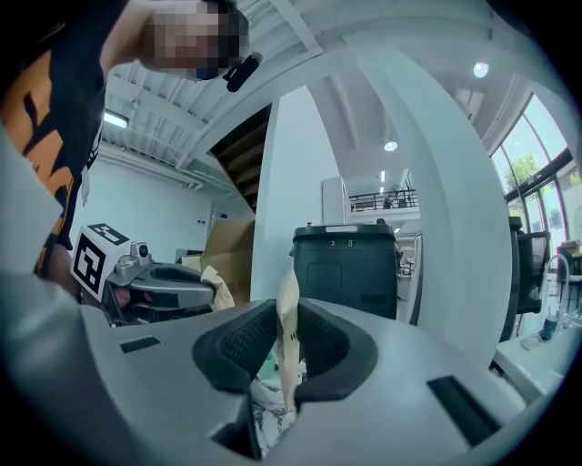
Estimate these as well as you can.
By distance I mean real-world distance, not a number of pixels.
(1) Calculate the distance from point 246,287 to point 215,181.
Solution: 8.9 ft.
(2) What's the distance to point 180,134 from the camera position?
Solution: 5.1 ft.
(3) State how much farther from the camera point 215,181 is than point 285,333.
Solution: 8.7 ft.
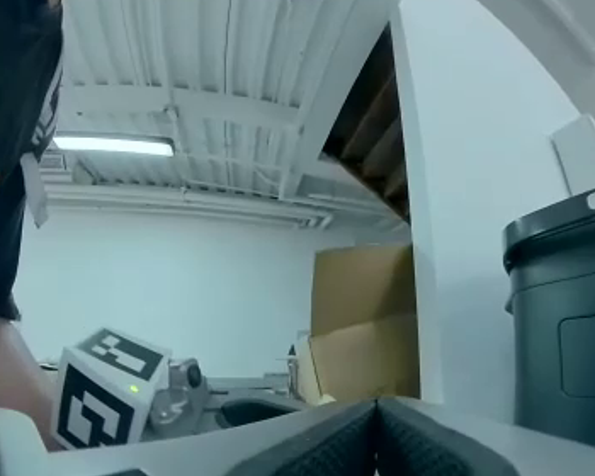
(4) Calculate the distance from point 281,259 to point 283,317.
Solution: 2.5 ft.
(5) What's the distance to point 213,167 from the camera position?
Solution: 10.1 ft.
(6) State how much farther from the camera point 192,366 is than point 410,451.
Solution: 0.4 ft.
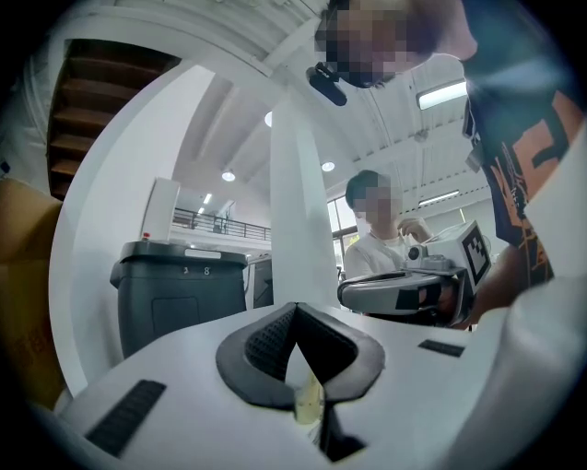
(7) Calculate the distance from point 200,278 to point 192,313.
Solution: 0.4 ft.
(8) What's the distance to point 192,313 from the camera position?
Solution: 1.3 ft.
